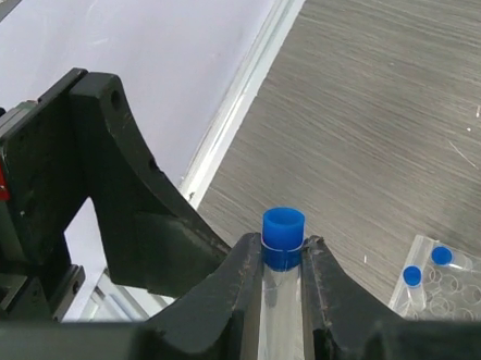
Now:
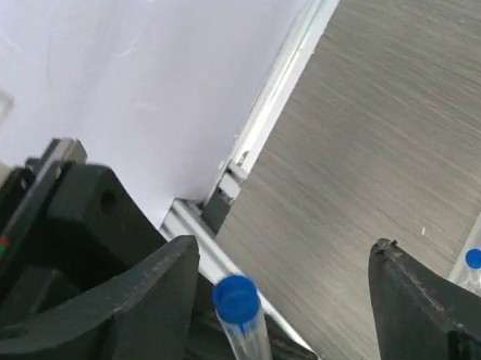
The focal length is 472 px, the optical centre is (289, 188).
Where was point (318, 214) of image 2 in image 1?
hidden
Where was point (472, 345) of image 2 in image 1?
on the gripper
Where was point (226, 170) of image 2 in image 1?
hidden
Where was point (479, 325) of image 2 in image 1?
on the gripper
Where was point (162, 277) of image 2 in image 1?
on the gripper
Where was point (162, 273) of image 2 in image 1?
on the gripper
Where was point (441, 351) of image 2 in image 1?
on the gripper
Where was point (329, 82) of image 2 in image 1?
[272, 121]
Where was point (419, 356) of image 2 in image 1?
on the gripper
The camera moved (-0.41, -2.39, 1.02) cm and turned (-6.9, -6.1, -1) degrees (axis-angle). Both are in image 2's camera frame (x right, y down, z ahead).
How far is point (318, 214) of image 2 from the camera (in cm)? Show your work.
In image 1: hidden, so can't triangulate
Estimated depth ≈ 50.3 cm
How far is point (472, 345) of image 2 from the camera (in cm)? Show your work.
In image 1: it moves with the camera, so can't triangulate
Estimated depth ≈ 6.6 cm
